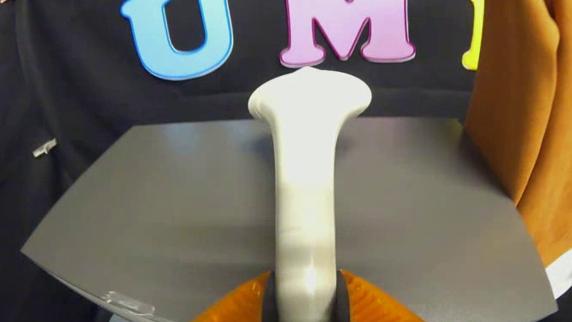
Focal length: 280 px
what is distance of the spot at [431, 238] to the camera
18.6 cm
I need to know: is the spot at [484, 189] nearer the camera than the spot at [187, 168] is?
yes
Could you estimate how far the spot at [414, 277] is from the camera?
16.1 cm
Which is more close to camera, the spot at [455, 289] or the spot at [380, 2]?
the spot at [455, 289]
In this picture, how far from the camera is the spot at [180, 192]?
27.5 cm
